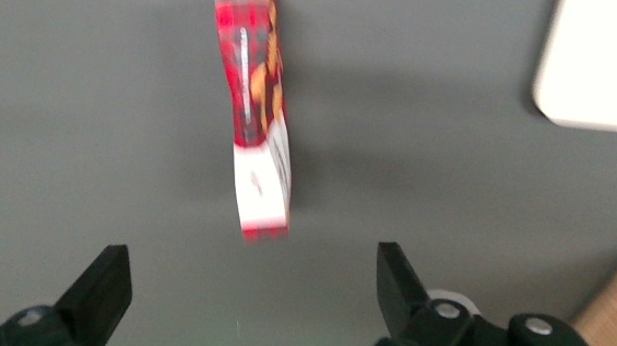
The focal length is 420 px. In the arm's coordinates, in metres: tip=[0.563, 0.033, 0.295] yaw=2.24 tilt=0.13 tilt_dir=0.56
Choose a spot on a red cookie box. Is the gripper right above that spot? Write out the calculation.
Red cookie box: at (254, 116)
Spot straight below the gripper: (269, 96)
Error right in the picture ≈ -0.013 m
Error up in the picture ≈ -0.013 m
Picture right, in the arm's axes = (cos(yaw), sin(yaw)) = (cos(2.24), sin(2.24)) = (-0.620, 0.784)
Picture up, in the arm's axes = (-sin(yaw), cos(yaw)) = (-0.784, -0.620)
Move = error right · picture right + error up · picture up = -0.013 · (-0.620, 0.784) + (-0.013) · (-0.784, -0.620) = (0.018, -0.002) m
New position = tip + move = (0.563, 0.033) + (0.018, -0.002) = (0.581, 0.031) m
Distance to move = √(0.018² + (-0.002)²) = 0.018 m
Lined up (within 0.02 m)? 0.018 < 0.02, so yes
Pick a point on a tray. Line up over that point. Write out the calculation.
Tray: at (590, 16)
Spot straight below the gripper: (269, 96)
Error right in the picture ≈ 0.313 m
Error up in the picture ≈ 0.064 m
Picture right, in the arm's axes = (cos(yaw), sin(yaw)) = (cos(2.24), sin(2.24)) = (-0.620, 0.784)
Picture up, in the arm's axes = (-sin(yaw), cos(yaw)) = (-0.784, -0.620)
Move = error right · picture right + error up · picture up = 0.313 · (-0.620, 0.784) + 0.064 · (-0.784, -0.620) = (-0.244, 0.206) m
New position = tip + move = (0.563, 0.033) + (-0.244, 0.206) = (0.319, 0.239) m
Distance to move = √((-0.244)² + 0.206²) = 0.319 m
Lined up before moving (within 0.02 m)? 0.319 ≥ 0.02, so no
